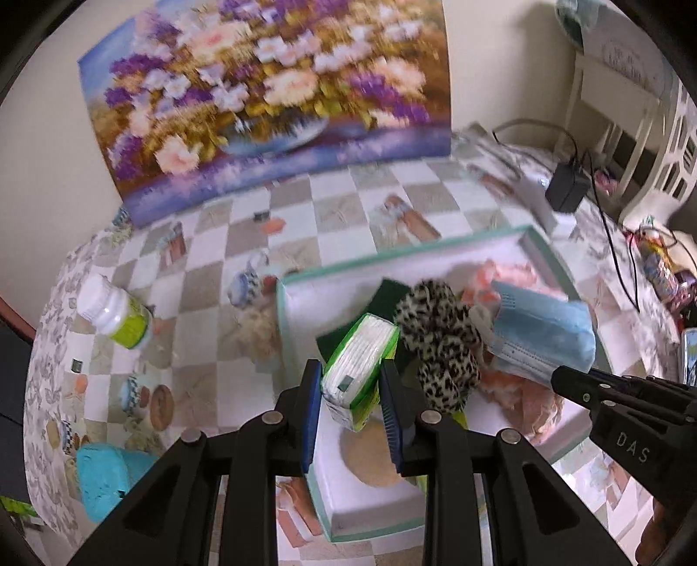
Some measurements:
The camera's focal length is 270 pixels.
The leopard-print scrunchie at (439, 344) sits 0.181 m from the camera.
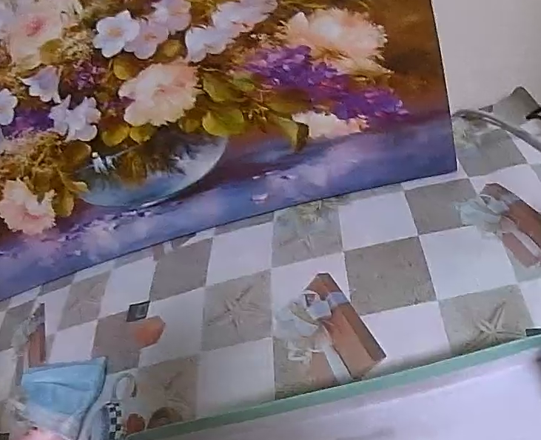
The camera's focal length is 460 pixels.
The table at (411, 254) sits 0.345 m from the camera.
